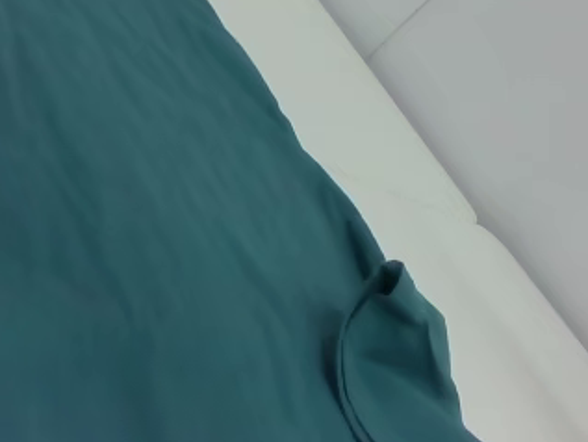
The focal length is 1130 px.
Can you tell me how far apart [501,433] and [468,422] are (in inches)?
1.34

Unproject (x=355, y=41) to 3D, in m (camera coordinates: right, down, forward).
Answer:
(0.052, -0.153, 0.966)

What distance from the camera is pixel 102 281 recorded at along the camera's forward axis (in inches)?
15.03

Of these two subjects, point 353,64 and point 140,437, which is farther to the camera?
point 353,64

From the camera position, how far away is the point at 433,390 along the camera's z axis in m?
0.523

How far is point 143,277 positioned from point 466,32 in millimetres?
571

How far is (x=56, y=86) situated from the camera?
46.2 cm

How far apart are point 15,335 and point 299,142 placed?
1.102 ft

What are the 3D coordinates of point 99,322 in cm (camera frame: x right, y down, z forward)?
(-6.3, 3.3, 36.3)

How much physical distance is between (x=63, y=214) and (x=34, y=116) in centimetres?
5.4

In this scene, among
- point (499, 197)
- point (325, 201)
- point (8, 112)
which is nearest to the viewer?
point (8, 112)

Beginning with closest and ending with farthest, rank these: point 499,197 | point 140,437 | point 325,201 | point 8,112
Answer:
point 140,437 → point 8,112 → point 325,201 → point 499,197

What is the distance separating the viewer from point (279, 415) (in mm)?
412

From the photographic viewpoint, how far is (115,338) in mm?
364

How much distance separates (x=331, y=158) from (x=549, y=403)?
7.67 inches

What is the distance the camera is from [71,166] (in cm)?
42.2

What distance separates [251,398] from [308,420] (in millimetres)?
32

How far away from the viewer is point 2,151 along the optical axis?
15.40 inches

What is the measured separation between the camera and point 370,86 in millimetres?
900

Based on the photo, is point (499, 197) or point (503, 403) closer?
point (503, 403)

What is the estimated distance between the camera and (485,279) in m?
0.770

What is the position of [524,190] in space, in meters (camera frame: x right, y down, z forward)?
(0.176, -0.024, 0.881)

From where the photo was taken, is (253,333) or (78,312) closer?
(78,312)
